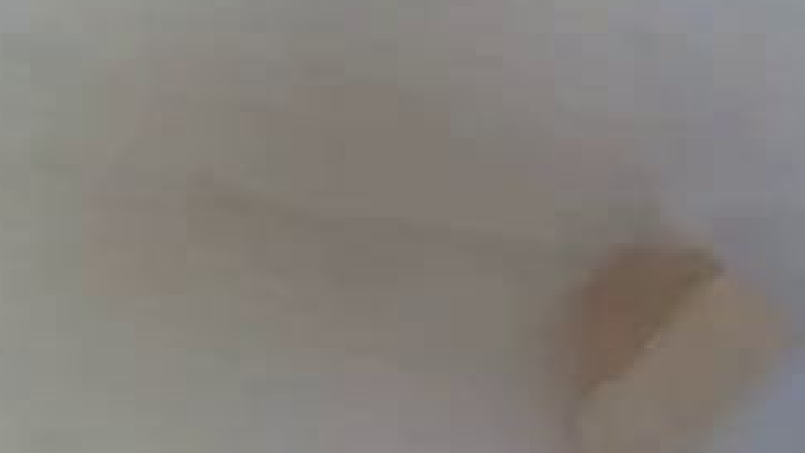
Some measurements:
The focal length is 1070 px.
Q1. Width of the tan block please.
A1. Around 3.0 cm.

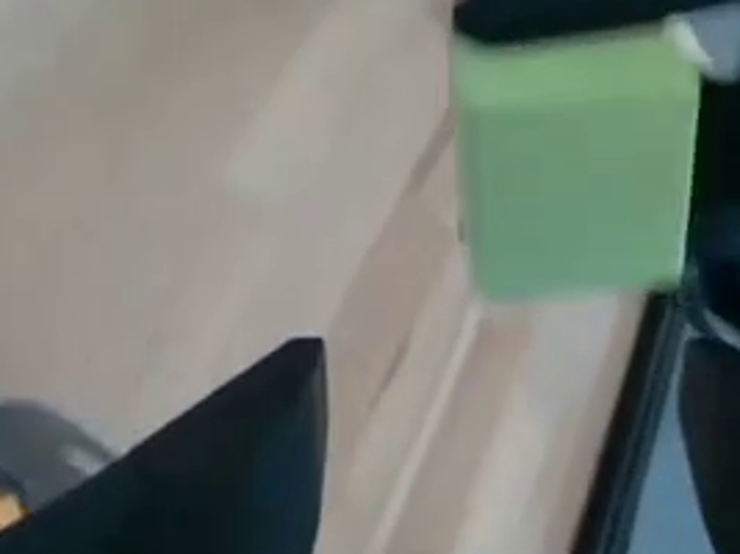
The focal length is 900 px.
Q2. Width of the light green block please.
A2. Around 3.0 cm.

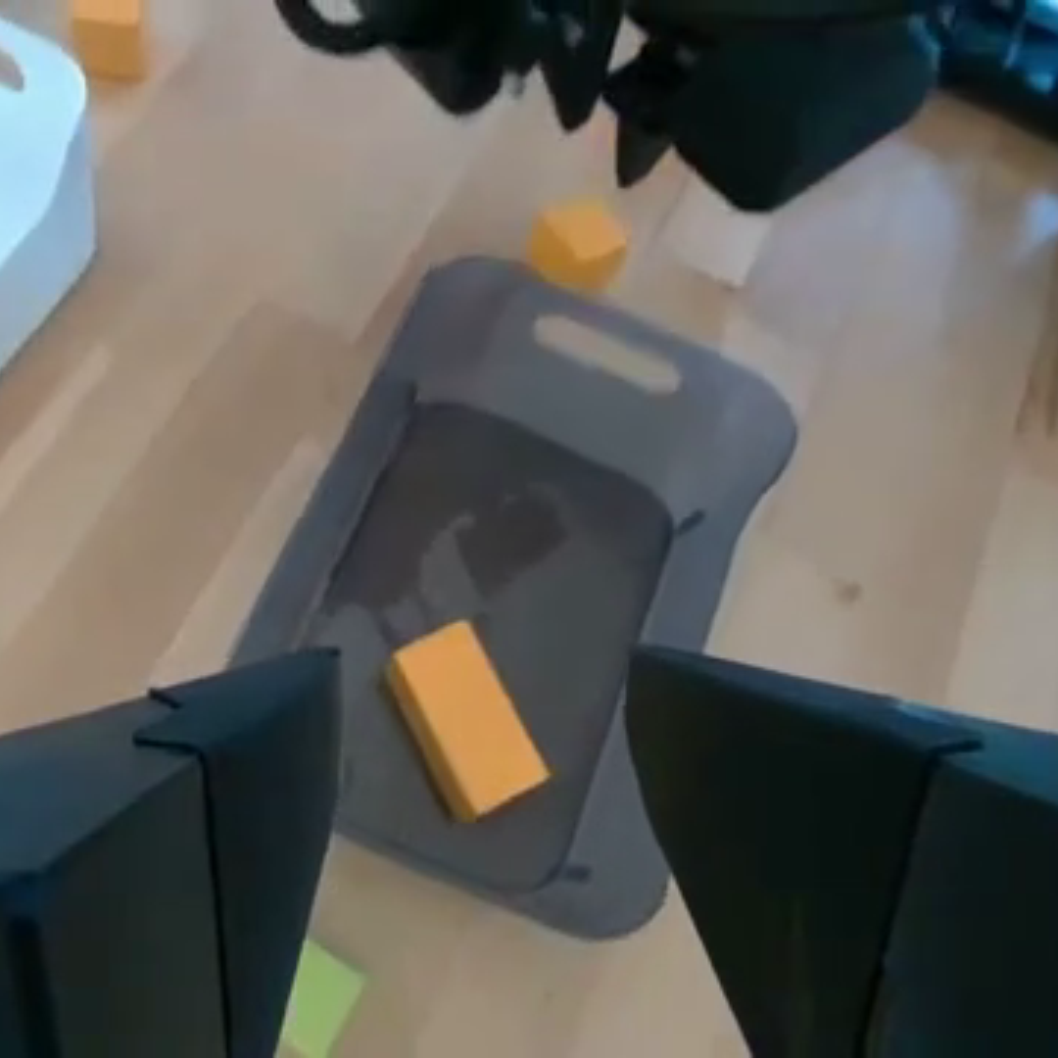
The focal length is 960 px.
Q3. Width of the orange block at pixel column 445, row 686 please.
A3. Around 3.3 cm.

